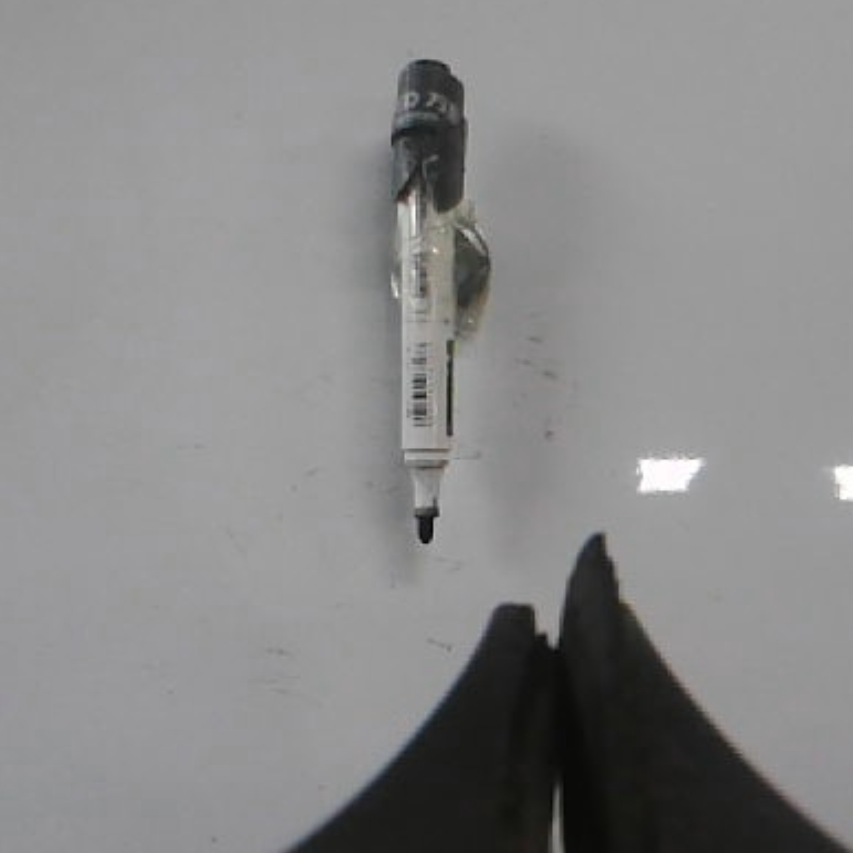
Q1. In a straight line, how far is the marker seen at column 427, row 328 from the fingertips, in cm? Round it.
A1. 20

